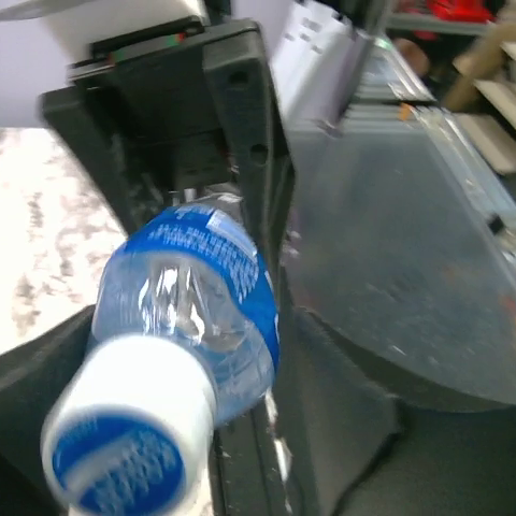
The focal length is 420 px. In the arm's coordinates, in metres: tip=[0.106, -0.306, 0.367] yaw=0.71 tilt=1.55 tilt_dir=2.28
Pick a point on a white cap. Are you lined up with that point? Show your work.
White cap: pixel (129, 429)
Where the gripper would land if lowered vertically: (178, 498)
Offset right in the picture ≈ -0.015 m
Offset up in the picture ≈ -0.052 m, ignoring height (the point only appears above the landing spot because of the viewpoint)
Picture right, in the arm's axes = (cos(yaw), sin(yaw)) = (cos(0.71), sin(0.71)) = (0.758, 0.652)
Picture up, in the arm's axes = (-sin(yaw), cos(yaw)) = (-0.652, 0.758)
Move = offset right * picture right + offset up * picture up = -0.015 * (0.758, 0.652) + (-0.052) * (-0.652, 0.758) = (0.023, -0.049) m
New position = tip + move = (0.106, -0.306) + (0.023, -0.049) = (0.129, -0.355) m
Length of the move = sqrt(0.023^2 + (-0.049)^2) = 0.054 m
Lined up (within 0.02 m)? 0.054 >= 0.02, so no
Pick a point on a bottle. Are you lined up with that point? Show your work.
Bottle: pixel (104, 434)
Where the gripper would land if lowered vertically: (178, 498)
Offset right in the picture ≈ -0.020 m
Offset up in the picture ≈ -0.053 m, ignoring height (the point only appears above the landing spot because of the viewpoint)
Picture right, in the arm's axes = (cos(yaw), sin(yaw)) = (cos(0.71), sin(0.71)) = (0.758, 0.652)
Picture up, in the arm's axes = (-sin(yaw), cos(yaw)) = (-0.652, 0.758)
Move = offset right * picture right + offset up * picture up = -0.020 * (0.758, 0.652) + (-0.053) * (-0.652, 0.758) = (0.019, -0.053) m
New position = tip + move = (0.106, -0.306) + (0.019, -0.053) = (0.125, -0.359) m
Length of the move = sqrt(0.019^2 + (-0.053)^2) = 0.056 m
Lined up (within 0.02 m)? 0.056 >= 0.02, so no
